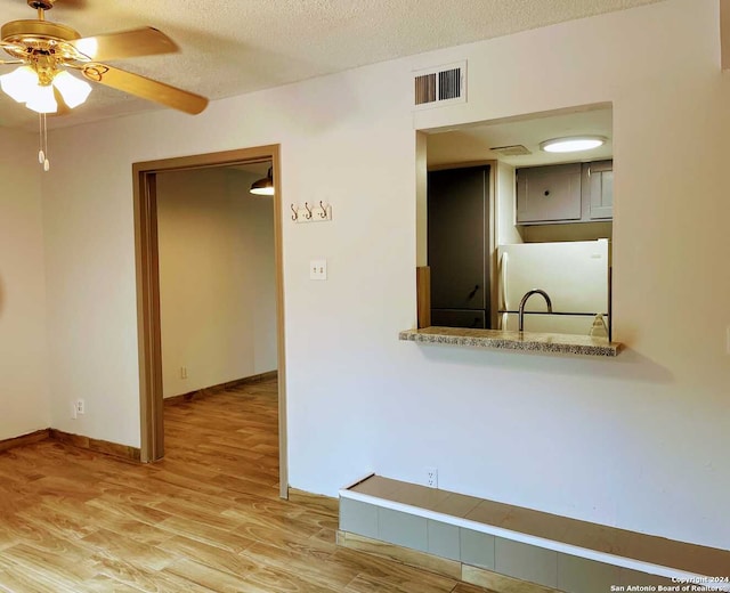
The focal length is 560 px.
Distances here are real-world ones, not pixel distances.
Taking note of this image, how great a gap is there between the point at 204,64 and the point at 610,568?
2.92 m

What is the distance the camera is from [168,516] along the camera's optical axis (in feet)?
10.2

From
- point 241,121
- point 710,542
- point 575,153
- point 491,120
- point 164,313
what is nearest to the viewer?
point 710,542

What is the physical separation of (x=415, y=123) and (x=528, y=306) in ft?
7.16

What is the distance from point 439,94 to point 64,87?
5.33ft

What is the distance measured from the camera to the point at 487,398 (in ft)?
8.86

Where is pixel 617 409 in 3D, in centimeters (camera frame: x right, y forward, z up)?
(107, 239, -48)

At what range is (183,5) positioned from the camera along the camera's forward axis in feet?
7.26

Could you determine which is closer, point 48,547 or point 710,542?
point 710,542

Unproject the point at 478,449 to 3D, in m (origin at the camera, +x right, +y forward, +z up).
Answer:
(0.55, 2.74, -0.75)

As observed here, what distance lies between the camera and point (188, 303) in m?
5.72

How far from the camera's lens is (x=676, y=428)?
7.50ft

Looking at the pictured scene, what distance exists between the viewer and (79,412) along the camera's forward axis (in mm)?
4352

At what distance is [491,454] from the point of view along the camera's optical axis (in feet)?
8.87

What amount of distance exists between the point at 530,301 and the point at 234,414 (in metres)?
2.84

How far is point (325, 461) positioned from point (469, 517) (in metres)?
0.97

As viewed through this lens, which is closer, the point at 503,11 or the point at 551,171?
the point at 503,11

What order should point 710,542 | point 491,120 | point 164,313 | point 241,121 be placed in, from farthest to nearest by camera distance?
point 164,313 → point 241,121 → point 491,120 → point 710,542

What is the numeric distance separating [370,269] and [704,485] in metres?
1.76

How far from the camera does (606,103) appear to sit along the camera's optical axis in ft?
7.80

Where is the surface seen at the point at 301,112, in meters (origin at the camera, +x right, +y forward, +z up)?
(-0.36, 3.17, 1.04)

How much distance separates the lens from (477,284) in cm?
476

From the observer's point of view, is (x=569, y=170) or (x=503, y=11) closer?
(x=503, y=11)
